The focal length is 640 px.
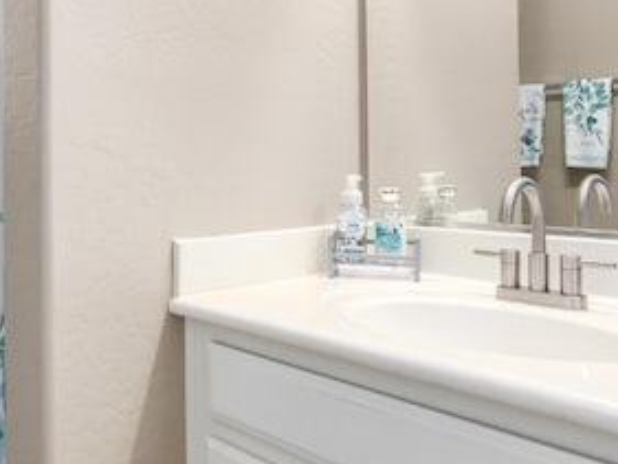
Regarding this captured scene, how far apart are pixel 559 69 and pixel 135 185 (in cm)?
77

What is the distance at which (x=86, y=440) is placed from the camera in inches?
38.8

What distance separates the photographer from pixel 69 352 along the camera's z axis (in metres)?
0.95

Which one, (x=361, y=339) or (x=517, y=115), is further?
(x=517, y=115)

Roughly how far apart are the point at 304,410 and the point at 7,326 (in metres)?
0.50

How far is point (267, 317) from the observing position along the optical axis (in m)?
0.93

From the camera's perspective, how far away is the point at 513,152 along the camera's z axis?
1252 millimetres

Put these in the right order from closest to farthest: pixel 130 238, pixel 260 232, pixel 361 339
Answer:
1. pixel 361 339
2. pixel 130 238
3. pixel 260 232

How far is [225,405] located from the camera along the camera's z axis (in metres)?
1.00

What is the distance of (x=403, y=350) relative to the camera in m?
0.79

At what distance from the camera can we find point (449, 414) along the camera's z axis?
0.77m

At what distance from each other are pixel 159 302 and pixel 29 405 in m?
0.25

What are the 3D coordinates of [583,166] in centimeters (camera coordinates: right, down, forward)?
(46, -12, 118)

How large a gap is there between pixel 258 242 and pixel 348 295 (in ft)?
0.62

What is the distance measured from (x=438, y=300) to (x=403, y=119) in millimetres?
442

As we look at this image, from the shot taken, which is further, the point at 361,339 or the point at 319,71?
the point at 319,71

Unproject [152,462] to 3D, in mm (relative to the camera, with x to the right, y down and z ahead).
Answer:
(-263, 376, 1077)

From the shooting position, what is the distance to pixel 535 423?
0.71 metres

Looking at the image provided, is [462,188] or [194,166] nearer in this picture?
[194,166]

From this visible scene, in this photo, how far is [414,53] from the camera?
1372 mm

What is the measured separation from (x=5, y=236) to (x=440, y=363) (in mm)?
694

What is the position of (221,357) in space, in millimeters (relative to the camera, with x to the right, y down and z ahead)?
(-141, 189, 1006)

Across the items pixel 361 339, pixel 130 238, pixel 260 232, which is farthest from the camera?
pixel 260 232
